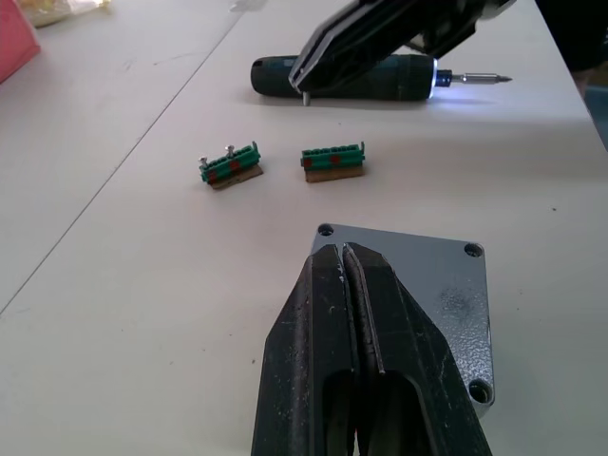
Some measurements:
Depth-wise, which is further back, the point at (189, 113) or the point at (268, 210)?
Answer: The point at (189, 113)
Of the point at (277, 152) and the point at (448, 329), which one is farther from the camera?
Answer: The point at (277, 152)
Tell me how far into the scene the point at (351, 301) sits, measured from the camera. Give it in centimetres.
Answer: ~7.2 centimetres
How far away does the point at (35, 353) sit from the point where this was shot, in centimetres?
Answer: ~21.1 centimetres
